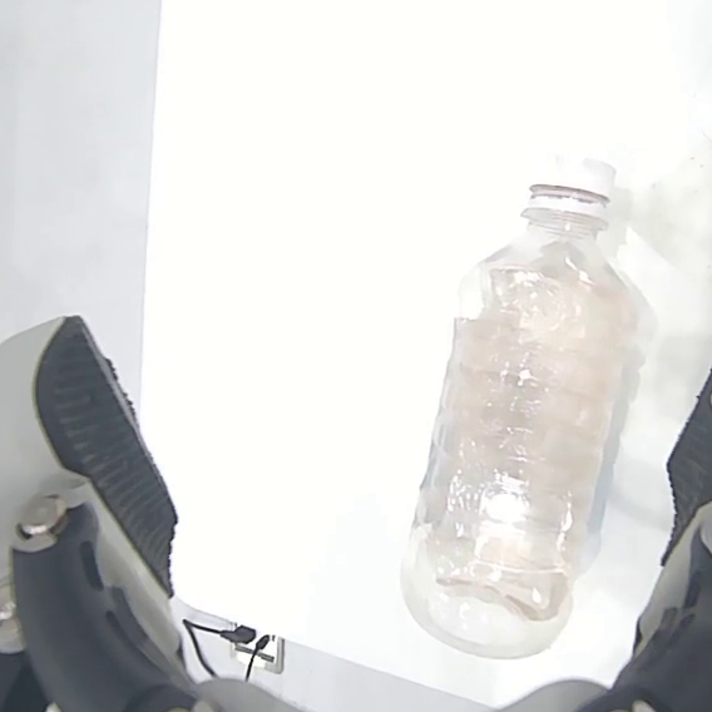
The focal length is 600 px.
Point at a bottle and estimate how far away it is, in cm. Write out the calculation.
Location: (545, 321)
Opposite edges: (477, 654), (579, 162)
Size in the image = √((579 - 477)² + (654 - 162)²) = 502 px
Real size ≈ 18.1 cm
Depth = focal length · real size / size in the image = 600 · 18.1 / 502 = 21.6 cm
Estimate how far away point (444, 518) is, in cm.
22.4
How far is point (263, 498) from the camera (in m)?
0.32
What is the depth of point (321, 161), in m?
0.29
